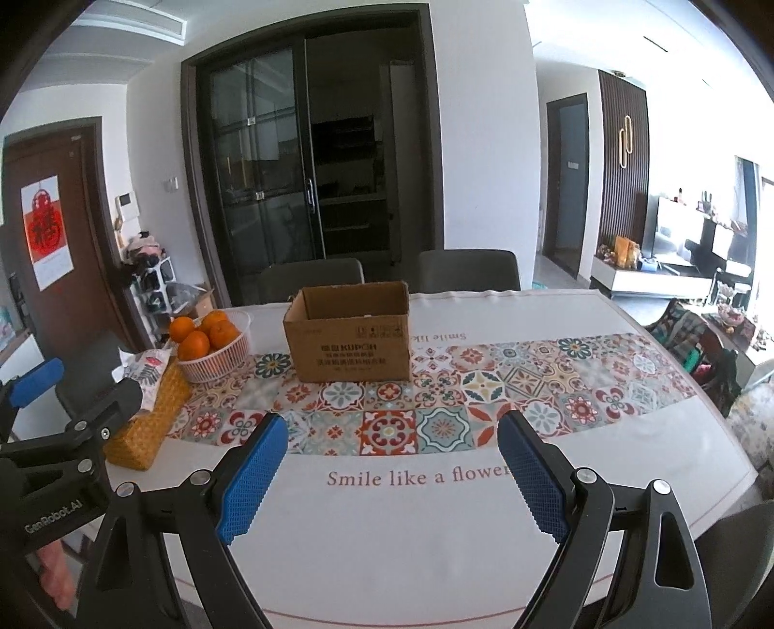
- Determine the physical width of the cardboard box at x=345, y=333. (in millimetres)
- 230 millimetres.
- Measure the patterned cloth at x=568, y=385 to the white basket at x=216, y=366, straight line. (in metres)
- 0.781 metres.
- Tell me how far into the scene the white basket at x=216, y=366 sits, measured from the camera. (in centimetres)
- 60.8 centimetres.
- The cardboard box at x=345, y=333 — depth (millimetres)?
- 536 millimetres.
